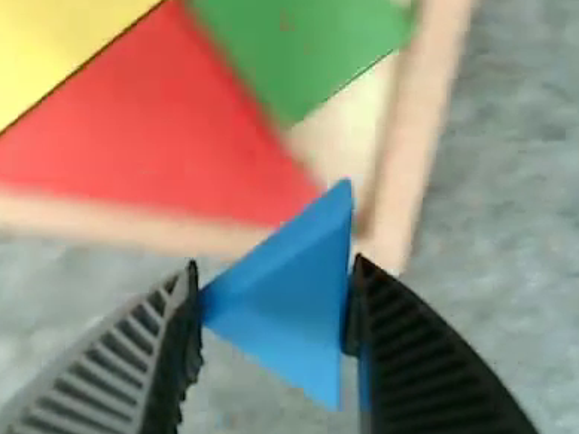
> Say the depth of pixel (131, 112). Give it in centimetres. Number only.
13.7
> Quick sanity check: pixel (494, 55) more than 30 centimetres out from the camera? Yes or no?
No
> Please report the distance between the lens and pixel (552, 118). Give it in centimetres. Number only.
14.7
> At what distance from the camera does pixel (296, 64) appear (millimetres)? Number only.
134
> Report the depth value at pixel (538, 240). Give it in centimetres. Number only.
16.0
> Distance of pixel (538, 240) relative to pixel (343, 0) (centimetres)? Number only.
7.3
